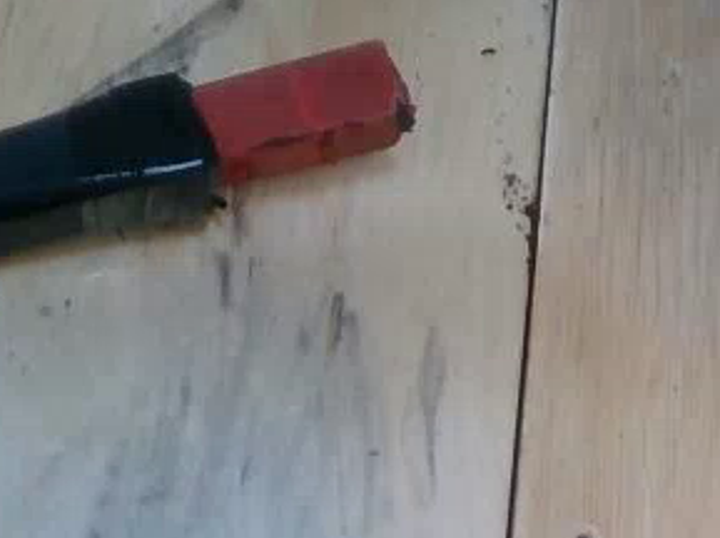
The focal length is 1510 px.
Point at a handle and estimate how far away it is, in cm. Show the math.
Position in the image: (120, 163)
Opposite edges: (26, 123), (59, 238)
Span in the image = √((59 - 26)² + (238 - 123)²) = 120 px
Physical span ≈ 2.6 cm
Distance = focal length · physical span / span in the image = 1510 · 2.6 / 120 = 32.7 cm
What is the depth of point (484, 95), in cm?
37.4
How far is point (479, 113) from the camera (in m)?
0.371
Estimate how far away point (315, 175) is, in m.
0.356
